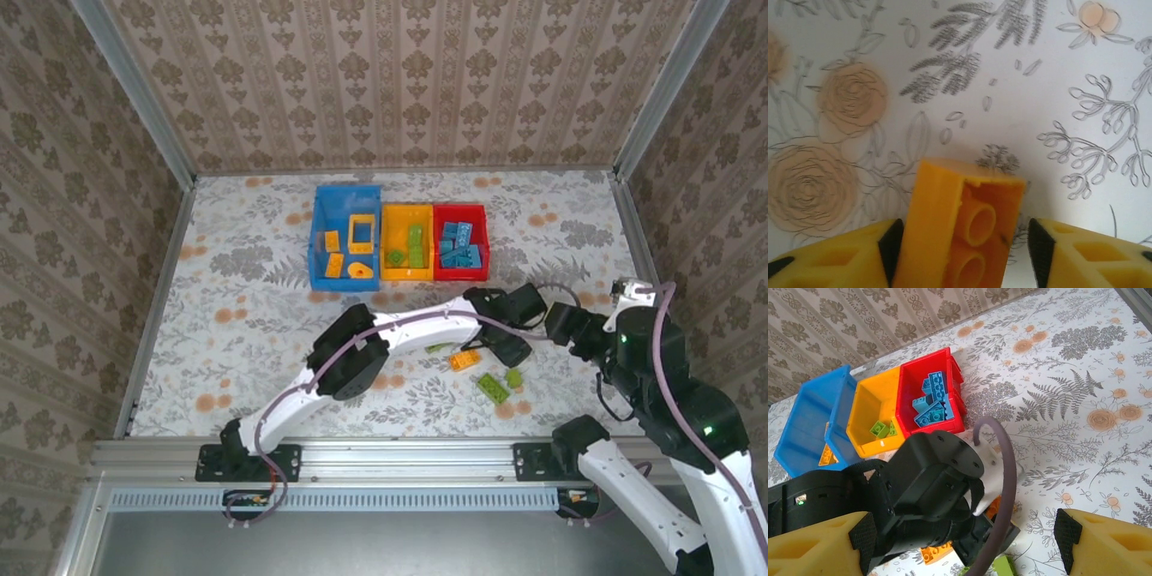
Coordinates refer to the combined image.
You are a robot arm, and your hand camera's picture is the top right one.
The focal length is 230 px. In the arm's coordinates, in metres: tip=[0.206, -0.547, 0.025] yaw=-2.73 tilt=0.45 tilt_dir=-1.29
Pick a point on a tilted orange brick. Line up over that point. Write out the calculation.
Tilted orange brick: at (960, 222)
Spot straight below the gripper: (966, 229)
Gap right in the image ≈ -0.003 m
Gap up in the image ≈ 0.011 m
Image right, in the arm's axes = (cos(yaw), sin(yaw)) = (cos(-2.73), sin(-2.73)) = (-0.916, -0.400)
Image up, in the arm's axes = (-sin(yaw), cos(yaw)) = (0.400, -0.916)
Move = gap right × image right + gap up × image up = -0.003 × (-0.916, -0.400) + 0.011 × (0.400, -0.916) = (0.007, -0.009) m
Goal = tip + move = (0.206, -0.547) + (0.007, -0.009) = (0.213, -0.556) m
Distance to move = √(0.007² + (-0.009)²) = 0.011 m
Lined up to begin with (within 0.02 m)? 0.011 < 0.02, so yes
